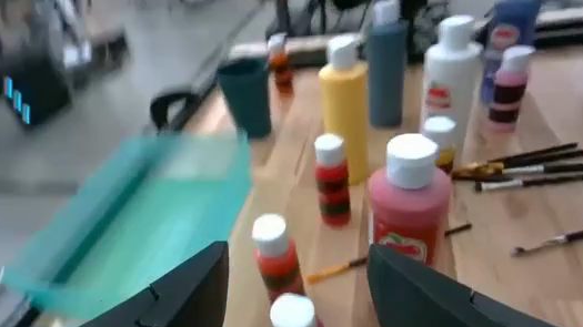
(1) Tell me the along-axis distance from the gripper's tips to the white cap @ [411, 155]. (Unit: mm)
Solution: Looks like 104 mm.
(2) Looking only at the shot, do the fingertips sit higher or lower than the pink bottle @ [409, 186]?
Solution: In the shot, the fingertips appear lower than the pink bottle @ [409, 186].
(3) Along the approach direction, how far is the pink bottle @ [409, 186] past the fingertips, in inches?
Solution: 4.2 in ahead.
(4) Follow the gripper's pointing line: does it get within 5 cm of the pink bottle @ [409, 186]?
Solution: No
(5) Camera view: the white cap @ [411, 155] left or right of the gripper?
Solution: Pretty sure it's right.
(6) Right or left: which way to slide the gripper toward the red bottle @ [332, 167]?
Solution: Confirmed: right.
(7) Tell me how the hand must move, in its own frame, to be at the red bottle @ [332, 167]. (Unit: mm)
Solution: Move 54 mm right, 31 mm down and 241 mm forward.
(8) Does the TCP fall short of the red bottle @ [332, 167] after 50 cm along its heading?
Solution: No
